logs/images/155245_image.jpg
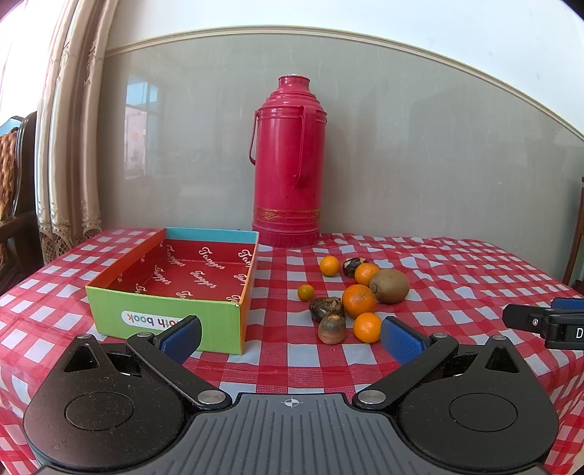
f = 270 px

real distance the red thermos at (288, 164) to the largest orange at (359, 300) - 31 centimeters
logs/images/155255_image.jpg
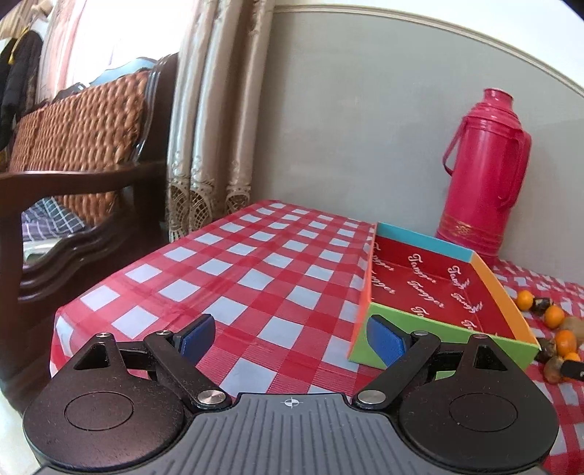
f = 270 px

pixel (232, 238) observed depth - 40 centimeters
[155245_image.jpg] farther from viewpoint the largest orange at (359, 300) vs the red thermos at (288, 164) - The red thermos
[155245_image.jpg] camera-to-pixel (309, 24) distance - 54 centimeters
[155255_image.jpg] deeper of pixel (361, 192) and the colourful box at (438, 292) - Pixel (361, 192)
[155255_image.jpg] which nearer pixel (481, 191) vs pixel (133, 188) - Pixel (481, 191)
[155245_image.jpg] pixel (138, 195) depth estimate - 67 centimeters
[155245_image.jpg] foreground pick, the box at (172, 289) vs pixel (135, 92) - The box at (172, 289)
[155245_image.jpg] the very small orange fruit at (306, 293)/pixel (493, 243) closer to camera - The very small orange fruit at (306, 293)
